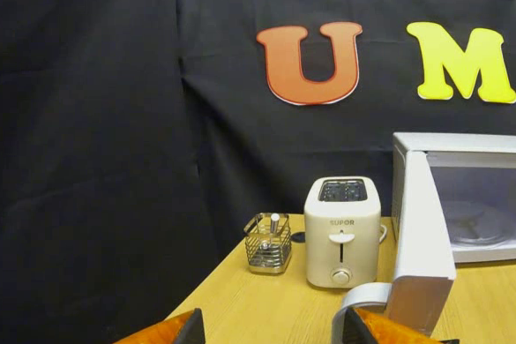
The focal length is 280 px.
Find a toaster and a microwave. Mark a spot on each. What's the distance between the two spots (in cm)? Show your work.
Toaster: pixel (341, 205), depth ≈ 41.0 cm
Microwave: pixel (514, 180), depth ≈ 44.0 cm
Gap in the image plane ≈ 39.9 cm
Depth gap = 44.0 − 41.0 = 3.0 cm
Total distance = √(gap in the image plane² + depth gap²) = √(39.9² + 3.0²) = 40.0 cm
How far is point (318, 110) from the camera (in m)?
0.724
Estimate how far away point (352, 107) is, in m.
0.705
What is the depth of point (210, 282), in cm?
46.7
